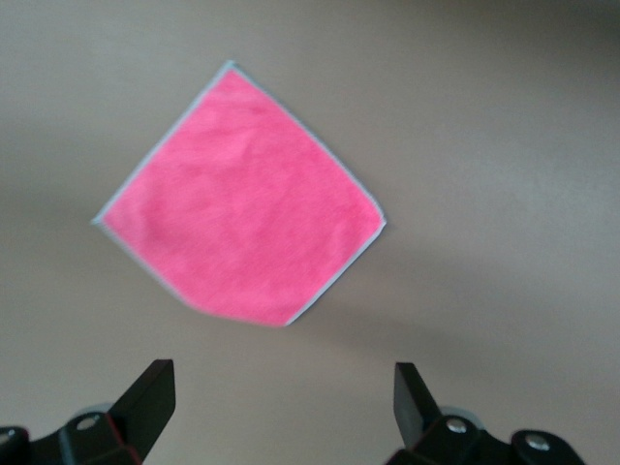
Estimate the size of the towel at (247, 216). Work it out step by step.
Real span: about 24.4 cm
Edge pixels: (161, 140), (327, 288)
Span in the image = sqrt((327 - 161)^2 + (288 - 140)^2) = 222 px
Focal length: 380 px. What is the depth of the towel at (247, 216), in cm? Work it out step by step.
Depth = focal length * real span / span in the image = 380 * 24.4 / 222 = 41.8 cm
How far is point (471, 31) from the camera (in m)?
0.380
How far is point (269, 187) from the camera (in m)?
0.410
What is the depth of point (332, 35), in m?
0.380
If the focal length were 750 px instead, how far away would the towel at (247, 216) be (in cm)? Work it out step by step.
Depth = focal length * real span / span in the image = 750 * 24.4 / 222 = 82.4 cm
